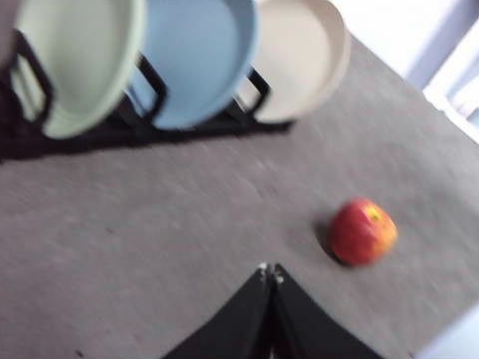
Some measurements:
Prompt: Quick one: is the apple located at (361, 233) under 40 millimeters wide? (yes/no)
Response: No

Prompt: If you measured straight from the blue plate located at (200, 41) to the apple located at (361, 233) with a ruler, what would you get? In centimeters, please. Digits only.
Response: 29.6

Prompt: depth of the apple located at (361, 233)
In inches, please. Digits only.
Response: 19.2

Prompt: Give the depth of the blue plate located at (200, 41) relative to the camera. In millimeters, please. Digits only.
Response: 544

